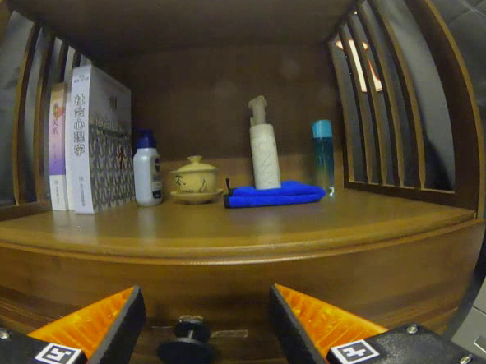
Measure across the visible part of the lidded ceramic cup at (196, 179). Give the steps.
True size ≈ 7.9 cm
Opposite edges: (169, 182), (216, 178)
Size in the image = √((216 - 169)² + (182 - 178)²) = 47 px
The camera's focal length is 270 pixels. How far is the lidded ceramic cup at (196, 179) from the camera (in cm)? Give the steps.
Distance from the camera = focal length · true size / size in the image = 270 · 7.9 / 47 = 45.4 cm
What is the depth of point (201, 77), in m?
0.550
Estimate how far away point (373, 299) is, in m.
0.163
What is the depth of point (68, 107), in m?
0.390
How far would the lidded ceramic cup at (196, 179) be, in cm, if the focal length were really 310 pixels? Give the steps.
Distance from the camera = focal length · true size / size in the image = 310 · 7.9 / 47 = 52.1 cm
